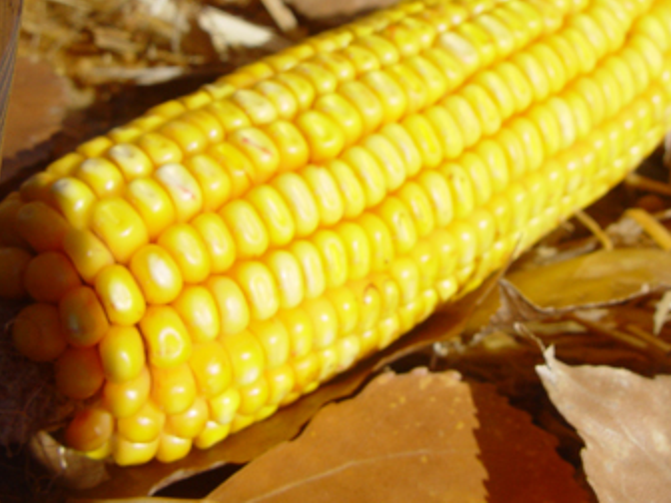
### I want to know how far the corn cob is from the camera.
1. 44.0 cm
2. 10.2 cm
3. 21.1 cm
3.

